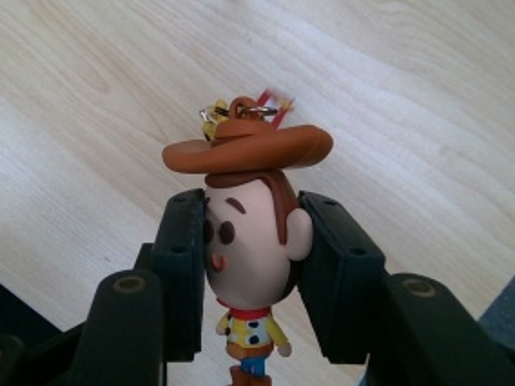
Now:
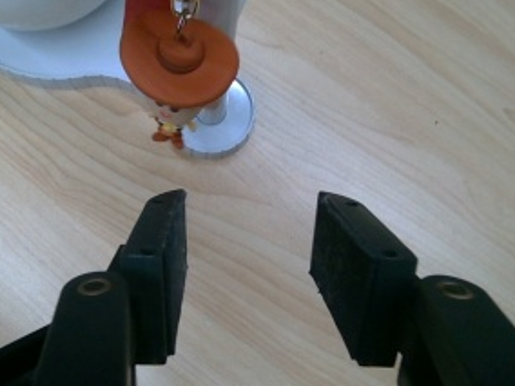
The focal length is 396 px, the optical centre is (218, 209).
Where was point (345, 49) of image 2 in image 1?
out of view
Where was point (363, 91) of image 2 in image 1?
out of view
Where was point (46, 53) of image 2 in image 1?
out of view
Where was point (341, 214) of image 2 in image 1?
on the gripper
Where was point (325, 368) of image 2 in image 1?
[364, 161]
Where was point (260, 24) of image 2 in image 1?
out of view
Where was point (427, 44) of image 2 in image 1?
out of view
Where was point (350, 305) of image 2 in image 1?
on the gripper
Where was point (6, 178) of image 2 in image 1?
out of view
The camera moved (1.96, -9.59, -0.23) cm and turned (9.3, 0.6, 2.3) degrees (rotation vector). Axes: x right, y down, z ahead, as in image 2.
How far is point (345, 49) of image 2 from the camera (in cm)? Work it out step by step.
Same point in image 1: out of view, so can't triangulate
Depth ≈ 27.9 cm
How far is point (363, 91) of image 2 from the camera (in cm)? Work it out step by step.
Same point in image 1: out of view, so can't triangulate
Depth ≈ 27.6 cm
